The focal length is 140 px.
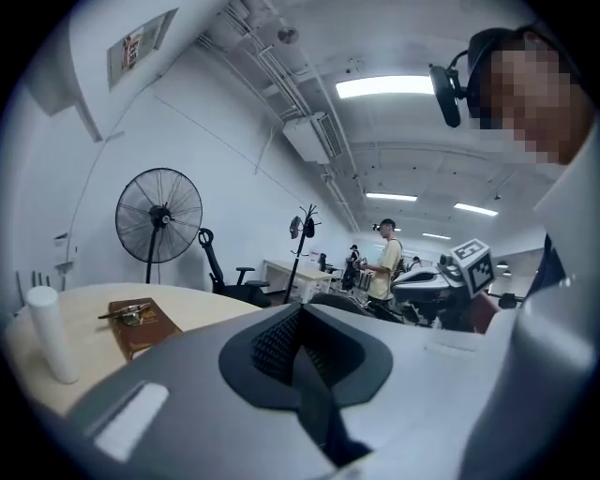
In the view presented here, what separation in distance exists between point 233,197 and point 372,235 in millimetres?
4917

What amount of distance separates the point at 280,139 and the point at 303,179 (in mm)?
1012

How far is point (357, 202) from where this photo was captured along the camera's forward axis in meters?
4.975

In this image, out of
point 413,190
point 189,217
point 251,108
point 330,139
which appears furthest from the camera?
point 413,190

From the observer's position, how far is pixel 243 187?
6.087 ft

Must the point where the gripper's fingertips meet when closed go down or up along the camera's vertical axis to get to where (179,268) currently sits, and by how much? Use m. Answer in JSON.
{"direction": "down", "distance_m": 0.319}

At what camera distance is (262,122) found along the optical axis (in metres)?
1.811

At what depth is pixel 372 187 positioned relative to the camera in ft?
13.251

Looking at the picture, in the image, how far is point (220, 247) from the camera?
67.57 inches

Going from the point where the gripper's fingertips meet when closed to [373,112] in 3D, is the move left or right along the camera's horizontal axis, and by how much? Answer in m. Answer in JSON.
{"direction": "right", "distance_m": 1.130}

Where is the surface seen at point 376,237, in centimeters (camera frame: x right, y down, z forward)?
(279.3, 9.1, 498.4)

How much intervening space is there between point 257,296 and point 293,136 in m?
2.431

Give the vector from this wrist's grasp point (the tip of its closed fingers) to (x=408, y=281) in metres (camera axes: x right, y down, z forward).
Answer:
(0.196, 0.036, 0.118)

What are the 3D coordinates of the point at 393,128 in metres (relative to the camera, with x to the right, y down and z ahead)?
(1.553, -1.823, 1.826)

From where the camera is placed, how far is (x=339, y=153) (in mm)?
2343

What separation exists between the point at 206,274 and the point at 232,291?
1.568 feet

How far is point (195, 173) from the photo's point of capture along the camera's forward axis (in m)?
1.274

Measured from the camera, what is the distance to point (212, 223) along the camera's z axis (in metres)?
1.566

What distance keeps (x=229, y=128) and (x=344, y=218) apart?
17.074 ft

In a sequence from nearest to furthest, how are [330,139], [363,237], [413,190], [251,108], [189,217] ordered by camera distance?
[189,217]
[251,108]
[330,139]
[413,190]
[363,237]

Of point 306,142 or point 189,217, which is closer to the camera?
point 189,217

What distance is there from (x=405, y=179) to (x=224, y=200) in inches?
166.30

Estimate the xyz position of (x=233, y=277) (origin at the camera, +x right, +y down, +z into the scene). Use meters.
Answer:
(-1.023, 0.626, 1.945)

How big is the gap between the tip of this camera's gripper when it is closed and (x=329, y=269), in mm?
4577

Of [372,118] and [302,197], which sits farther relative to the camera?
[302,197]

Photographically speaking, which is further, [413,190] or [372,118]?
[413,190]

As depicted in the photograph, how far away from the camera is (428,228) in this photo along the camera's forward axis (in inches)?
173.96
